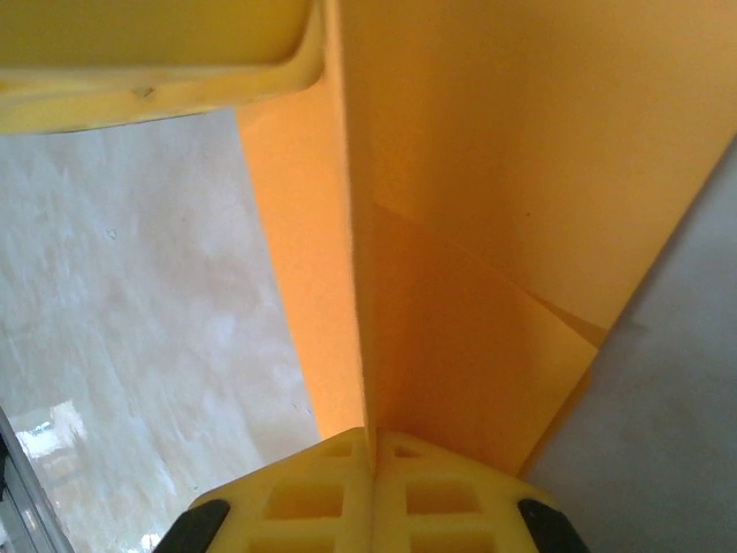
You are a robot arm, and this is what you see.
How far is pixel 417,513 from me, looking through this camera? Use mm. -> 71 millimetres.
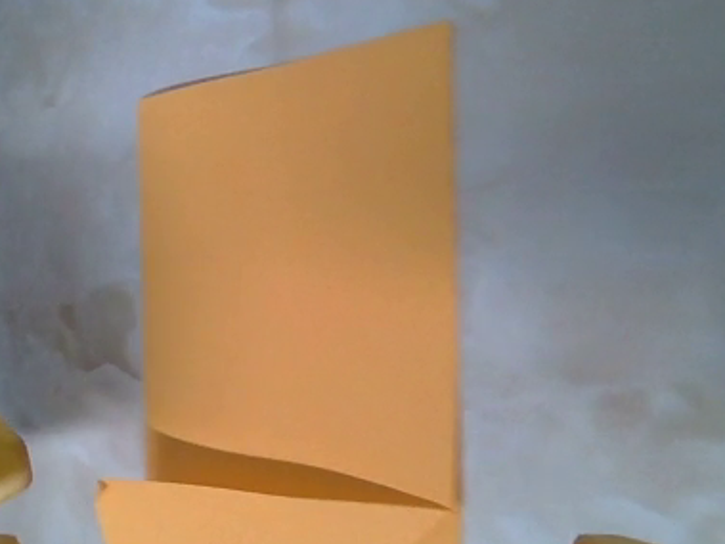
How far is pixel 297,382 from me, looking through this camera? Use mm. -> 176 millimetres.
